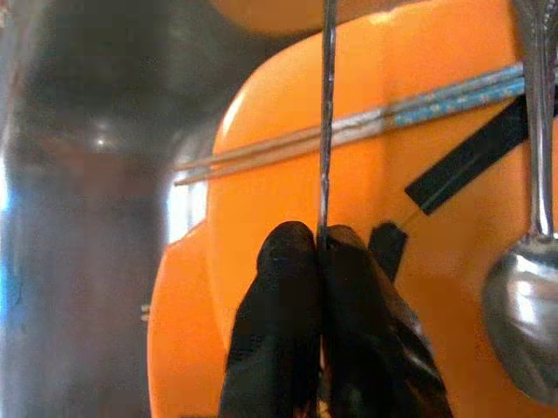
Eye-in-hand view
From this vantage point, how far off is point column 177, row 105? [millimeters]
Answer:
Roughly 279 millimeters.
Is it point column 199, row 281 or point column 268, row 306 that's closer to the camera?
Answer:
Point column 268, row 306 sits closer.
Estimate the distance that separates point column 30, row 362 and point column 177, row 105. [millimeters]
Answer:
Roughly 225 millimeters in a straight line.
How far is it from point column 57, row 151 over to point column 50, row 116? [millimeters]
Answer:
Looks like 28 millimeters.
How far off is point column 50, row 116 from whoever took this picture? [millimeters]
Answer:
About 254 millimeters.
